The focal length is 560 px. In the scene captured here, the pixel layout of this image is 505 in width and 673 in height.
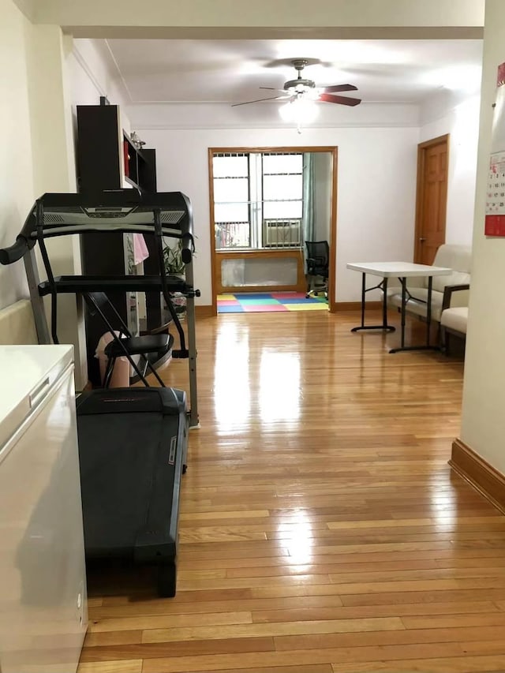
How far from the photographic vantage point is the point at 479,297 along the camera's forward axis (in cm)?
266

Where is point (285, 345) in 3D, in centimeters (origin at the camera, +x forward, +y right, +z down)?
(580, 34, 10)

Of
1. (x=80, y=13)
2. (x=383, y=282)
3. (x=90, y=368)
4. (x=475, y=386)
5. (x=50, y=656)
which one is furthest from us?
(x=383, y=282)

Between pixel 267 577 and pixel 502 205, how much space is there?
70.2 inches

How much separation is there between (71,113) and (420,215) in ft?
17.5

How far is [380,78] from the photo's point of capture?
19.8ft

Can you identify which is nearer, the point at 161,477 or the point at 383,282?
the point at 161,477

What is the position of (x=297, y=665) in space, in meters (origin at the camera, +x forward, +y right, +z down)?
(1.61, 0.13, 0.94)

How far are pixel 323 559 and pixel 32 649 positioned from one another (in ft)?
4.09

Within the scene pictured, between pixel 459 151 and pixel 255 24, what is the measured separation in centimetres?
385

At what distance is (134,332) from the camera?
4469 mm

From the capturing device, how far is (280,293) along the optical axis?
32.6 feet

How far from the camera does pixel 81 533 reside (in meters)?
1.59

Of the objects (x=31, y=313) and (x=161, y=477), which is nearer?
(x=161, y=477)

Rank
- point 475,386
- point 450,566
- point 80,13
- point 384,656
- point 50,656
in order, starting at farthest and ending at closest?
point 80,13
point 475,386
point 450,566
point 384,656
point 50,656

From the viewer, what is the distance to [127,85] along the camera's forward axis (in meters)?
6.17

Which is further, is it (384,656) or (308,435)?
(308,435)

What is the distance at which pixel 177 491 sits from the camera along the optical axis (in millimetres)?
2174

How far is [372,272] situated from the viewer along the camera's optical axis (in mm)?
5742

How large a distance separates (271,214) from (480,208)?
779 cm

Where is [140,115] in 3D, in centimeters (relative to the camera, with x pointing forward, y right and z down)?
(711, -141, -278)

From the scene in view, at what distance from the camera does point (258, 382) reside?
450cm

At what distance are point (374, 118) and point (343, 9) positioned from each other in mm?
4245
